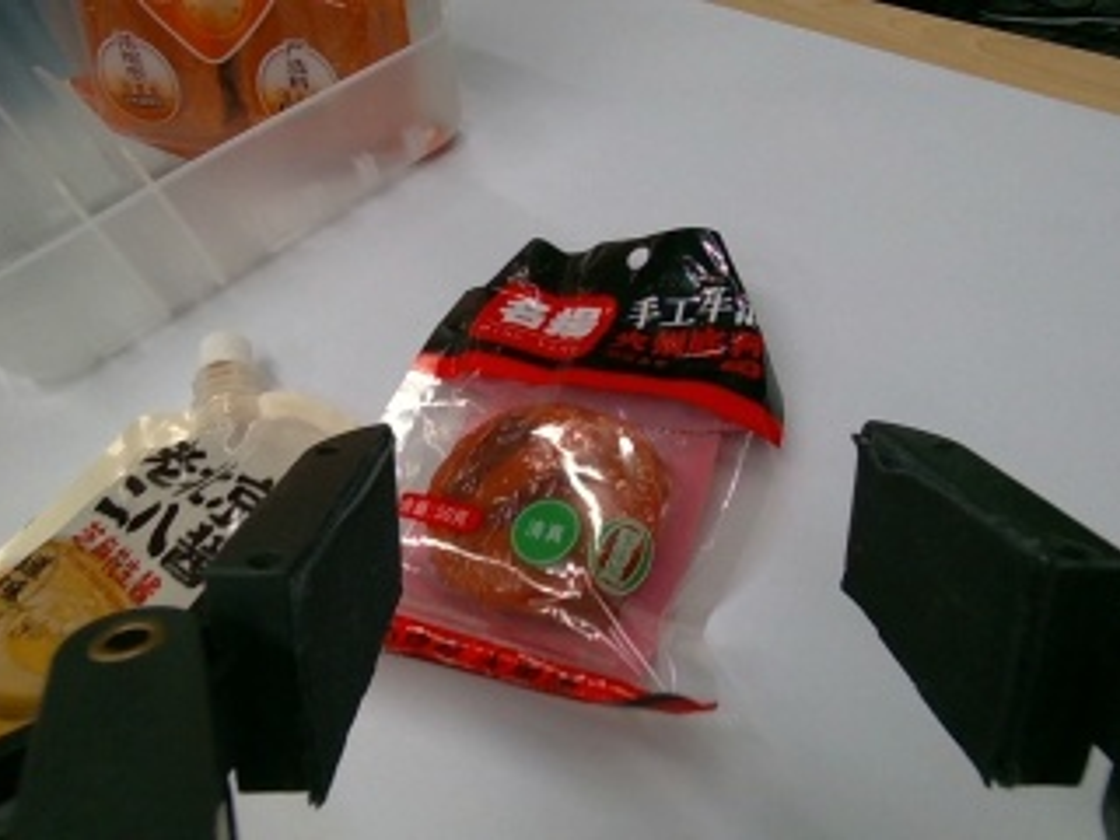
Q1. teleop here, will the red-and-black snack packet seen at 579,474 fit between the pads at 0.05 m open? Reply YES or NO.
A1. NO.

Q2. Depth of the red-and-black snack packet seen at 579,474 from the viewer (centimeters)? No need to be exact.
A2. 19 cm.

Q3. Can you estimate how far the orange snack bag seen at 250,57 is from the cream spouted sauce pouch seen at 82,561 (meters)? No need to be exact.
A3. 0.21 m.

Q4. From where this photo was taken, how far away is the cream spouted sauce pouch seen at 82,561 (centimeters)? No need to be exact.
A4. 21 cm.

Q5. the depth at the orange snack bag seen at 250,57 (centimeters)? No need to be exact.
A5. 31 cm.

